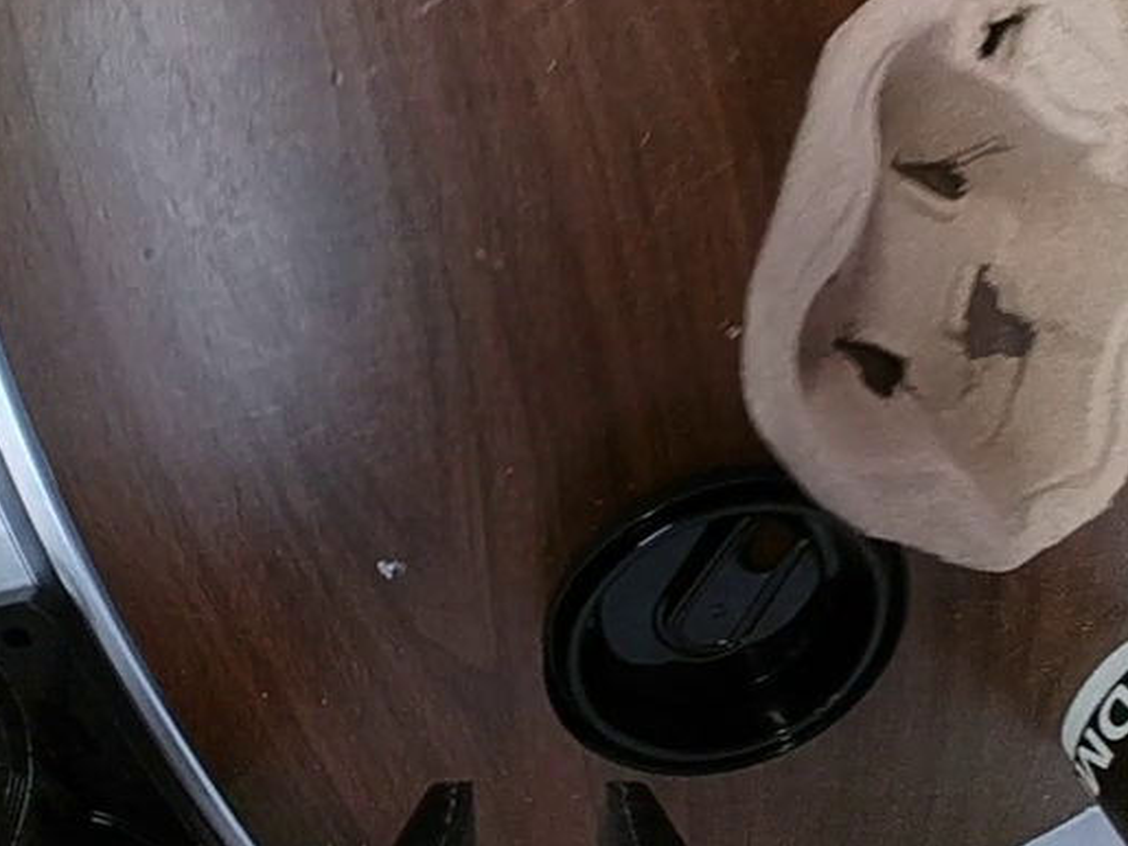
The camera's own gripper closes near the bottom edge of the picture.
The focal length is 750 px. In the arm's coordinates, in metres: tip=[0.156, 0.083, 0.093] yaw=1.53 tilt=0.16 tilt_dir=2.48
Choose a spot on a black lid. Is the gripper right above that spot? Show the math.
Black lid: at (730, 623)
Going straight down, the gripper lands at: (501, 553)
Error right in the picture ≈ 0.056 m
Error up in the picture ≈ -0.020 m
Picture right, in the arm's axes = (cos(yaw), sin(yaw)) = (cos(1.53), sin(1.53)) = (0.041, 0.999)
Picture up, in the arm's axes = (-sin(yaw), cos(yaw)) = (-0.999, 0.041)
Move = error right · picture right + error up · picture up = 0.056 · (0.041, 0.999) + (-0.020) · (-0.999, 0.041) = (0.022, 0.055) m
New position = tip + move = (0.156, 0.083) + (0.022, 0.055) = (0.178, 0.138) m
Length of the move = √(0.022² + 0.055²) = 0.059 m
Lined up (within 0.02 m)? 0.059 ≥ 0.02, so no
